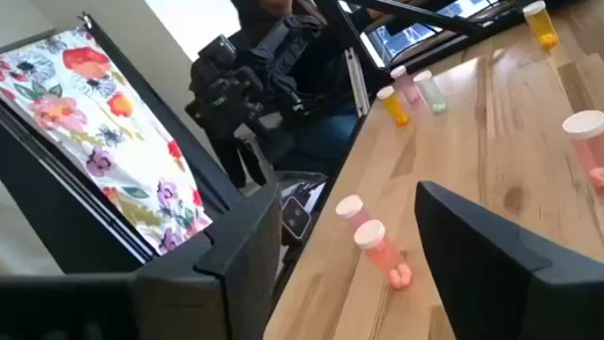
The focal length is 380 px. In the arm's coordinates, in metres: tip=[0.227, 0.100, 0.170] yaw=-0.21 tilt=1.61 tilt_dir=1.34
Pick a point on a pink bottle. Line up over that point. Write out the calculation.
Pink bottle: at (372, 241)
Spot straight below the gripper: below the picture
Offset right in the picture ≈ -0.043 m
Offset up in the picture ≈ 0.167 m
Picture right, in the arm's axes = (cos(yaw), sin(yaw)) = (cos(-0.21), sin(-0.21)) = (0.978, -0.208)
Picture up, in the arm's axes = (-sin(yaw), cos(yaw)) = (0.208, 0.978)
Move = offset right × picture right + offset up × picture up = -0.043 × (0.978, -0.208) + 0.167 × (0.208, 0.978) = (-0.007, 0.172) m
Goal = tip + move = (0.227, 0.100) + (-0.007, 0.172) = (0.220, 0.272) m
Distance to move = √((-0.007)² + 0.172²) = 0.172 m
Lined up before moving (within 0.02 m)? 0.172 ≥ 0.02, so no
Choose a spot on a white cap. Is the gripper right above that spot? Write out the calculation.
White cap: at (587, 124)
Spot straight below the gripper: below the picture
Offset right in the picture ≈ 0.137 m
Offset up in the picture ≈ 0.156 m
Picture right, in the arm's axes = (cos(yaw), sin(yaw)) = (cos(-0.21), sin(-0.21)) = (0.978, -0.208)
Picture up, in the arm's axes = (-sin(yaw), cos(yaw)) = (0.208, 0.978)
Move = offset right × picture right + offset up × picture up = 0.137 × (0.978, -0.208) + 0.156 × (0.208, 0.978) = (0.166, 0.124) m
Goal = tip + move = (0.227, 0.100) + (0.166, 0.124) = (0.393, 0.224) m
Distance to move = √(0.166² + 0.124²) = 0.207 m
Lined up (within 0.02 m)? 0.207 ≥ 0.02, so no
